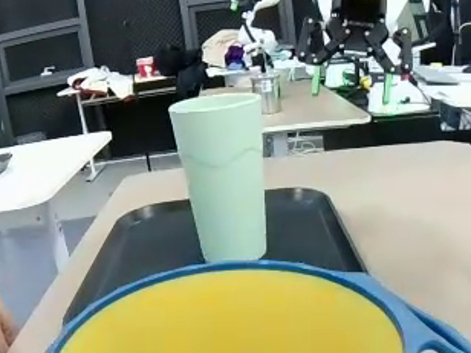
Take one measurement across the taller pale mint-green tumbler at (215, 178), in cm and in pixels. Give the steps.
Physical span ≈ 7.2 cm
Endpoints: (186, 182), (262, 174)
Span in pixels = √((262 - 186)² + (182 - 174)²) = 76 px
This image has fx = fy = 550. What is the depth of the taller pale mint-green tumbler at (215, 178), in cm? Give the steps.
Depth = focal length × physical span / span in pixels = 550 × 7.2 / 76 = 52.1 cm
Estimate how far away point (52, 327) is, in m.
0.46
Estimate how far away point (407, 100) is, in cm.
182.7
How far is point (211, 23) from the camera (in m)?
4.47
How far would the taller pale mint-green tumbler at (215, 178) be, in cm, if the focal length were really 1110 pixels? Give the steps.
Depth = focal length × physical span / span in pixels = 1110 × 7.2 / 76 = 105.2 cm
